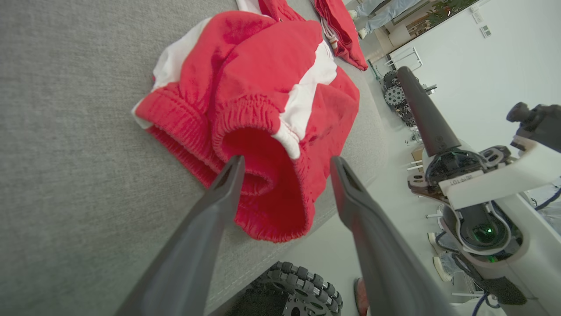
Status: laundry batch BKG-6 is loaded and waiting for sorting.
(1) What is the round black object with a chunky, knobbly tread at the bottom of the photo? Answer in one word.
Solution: Wheel
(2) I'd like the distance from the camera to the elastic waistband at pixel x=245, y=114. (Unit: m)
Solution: Roughly 0.106 m.
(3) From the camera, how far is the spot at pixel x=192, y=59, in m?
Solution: Roughly 0.122 m.
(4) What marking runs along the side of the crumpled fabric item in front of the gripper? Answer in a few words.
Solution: A broad white stripe
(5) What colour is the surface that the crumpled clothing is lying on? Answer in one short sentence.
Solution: The surface is grey.
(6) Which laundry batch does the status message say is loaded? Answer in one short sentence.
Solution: The loaded batch is BKG-6.
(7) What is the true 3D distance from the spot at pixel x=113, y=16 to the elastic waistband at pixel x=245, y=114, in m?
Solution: Roughly 0.102 m.
